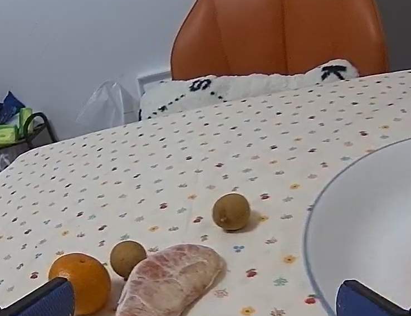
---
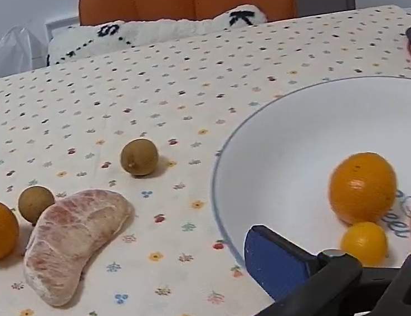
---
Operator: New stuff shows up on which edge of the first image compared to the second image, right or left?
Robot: left
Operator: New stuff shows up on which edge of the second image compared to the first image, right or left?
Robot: right
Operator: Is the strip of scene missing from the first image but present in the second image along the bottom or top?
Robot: bottom
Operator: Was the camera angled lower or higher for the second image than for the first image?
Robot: lower
